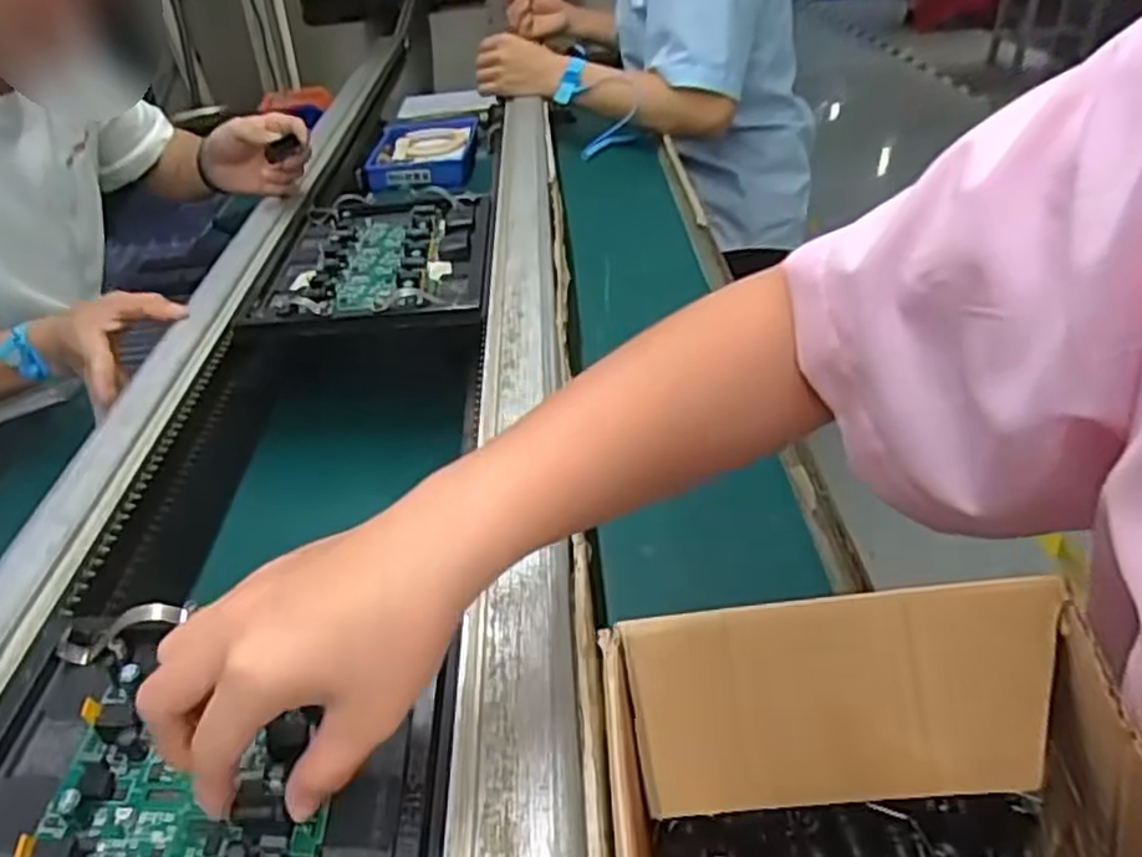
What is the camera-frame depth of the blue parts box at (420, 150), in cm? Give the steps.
Edge pixels: (366, 159), (475, 156)
Physical size across the view ~ 16.8 cm
Size in pixels = sqrt((475 - 366)**2 + (159 - 156)**2) = 109 px
Focal length ~ 820 px
Distance = focal length * physical size / size in pixels = 820 * 16.8 / 109 = 126.4 cm
